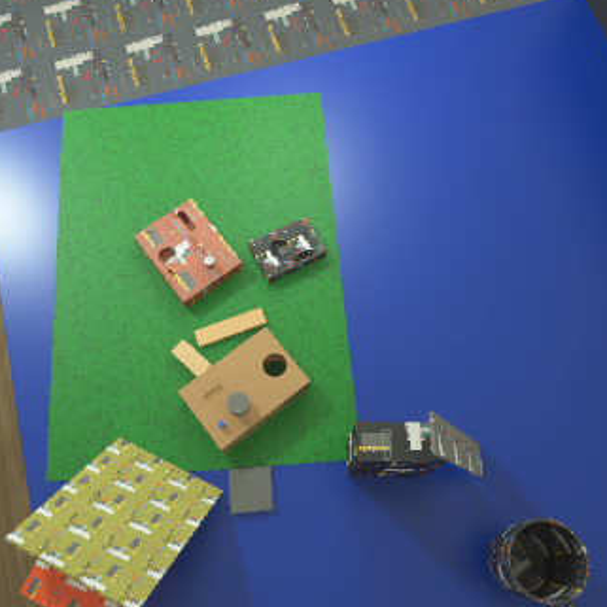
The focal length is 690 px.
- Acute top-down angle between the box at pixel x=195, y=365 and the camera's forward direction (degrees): 52
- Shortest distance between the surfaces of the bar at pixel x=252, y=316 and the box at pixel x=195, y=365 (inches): 0.3
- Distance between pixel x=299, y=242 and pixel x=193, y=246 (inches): 6.5
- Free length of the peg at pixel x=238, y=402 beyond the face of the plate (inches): 0.7
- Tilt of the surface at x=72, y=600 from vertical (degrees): 90
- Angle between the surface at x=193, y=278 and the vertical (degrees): 89
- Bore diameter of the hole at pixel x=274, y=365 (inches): 1.4
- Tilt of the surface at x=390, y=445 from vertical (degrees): 90
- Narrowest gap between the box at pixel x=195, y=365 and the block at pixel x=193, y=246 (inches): 2.1
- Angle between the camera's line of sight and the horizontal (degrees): 70
